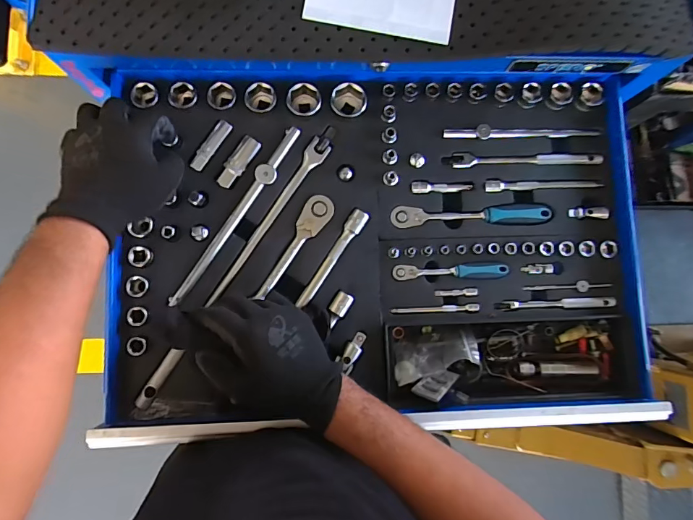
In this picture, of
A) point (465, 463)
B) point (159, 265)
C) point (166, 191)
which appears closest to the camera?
point (465, 463)

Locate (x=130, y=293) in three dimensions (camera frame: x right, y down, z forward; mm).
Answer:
(-233, 36, 457)

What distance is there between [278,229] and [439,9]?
0.289 meters

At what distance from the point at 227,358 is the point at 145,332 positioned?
12.3 cm

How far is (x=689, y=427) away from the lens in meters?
1.161

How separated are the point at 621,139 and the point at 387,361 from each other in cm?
38.9

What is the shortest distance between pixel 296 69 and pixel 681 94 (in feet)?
1.748

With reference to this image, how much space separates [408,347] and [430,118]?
0.915ft

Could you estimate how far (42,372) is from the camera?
12.08 inches

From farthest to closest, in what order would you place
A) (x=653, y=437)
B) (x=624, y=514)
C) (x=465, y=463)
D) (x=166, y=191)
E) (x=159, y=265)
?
(x=624, y=514)
(x=653, y=437)
(x=159, y=265)
(x=166, y=191)
(x=465, y=463)

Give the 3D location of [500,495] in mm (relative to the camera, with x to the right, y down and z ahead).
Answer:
(131, 200, 359)

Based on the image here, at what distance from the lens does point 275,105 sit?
49.2cm

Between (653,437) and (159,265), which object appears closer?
(159,265)

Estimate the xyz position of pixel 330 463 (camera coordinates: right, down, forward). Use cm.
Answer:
(-1.3, 17.2, 35.7)

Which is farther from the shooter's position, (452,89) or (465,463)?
(452,89)

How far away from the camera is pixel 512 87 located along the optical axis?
0.513 meters

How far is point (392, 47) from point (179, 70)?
245 mm

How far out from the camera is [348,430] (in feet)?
1.256

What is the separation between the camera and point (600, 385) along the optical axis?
0.492 m

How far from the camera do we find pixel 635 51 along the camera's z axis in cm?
43.4

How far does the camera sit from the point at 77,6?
0.412 m

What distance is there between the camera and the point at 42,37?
40.0cm

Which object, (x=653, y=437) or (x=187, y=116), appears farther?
(x=653, y=437)
